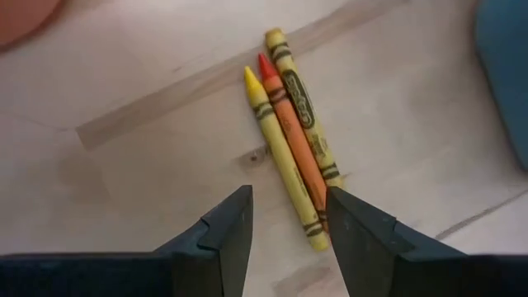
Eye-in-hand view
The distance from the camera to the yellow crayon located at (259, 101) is 4.8 in.
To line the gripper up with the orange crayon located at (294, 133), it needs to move 0.1 in to the right.
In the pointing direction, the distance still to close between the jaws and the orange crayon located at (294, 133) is 0.9 in.
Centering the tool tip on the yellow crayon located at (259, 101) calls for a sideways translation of 0.5 in to the left.
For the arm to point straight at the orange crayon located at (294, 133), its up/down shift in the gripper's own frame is 0.8 in up.
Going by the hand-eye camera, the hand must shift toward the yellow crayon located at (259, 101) up.
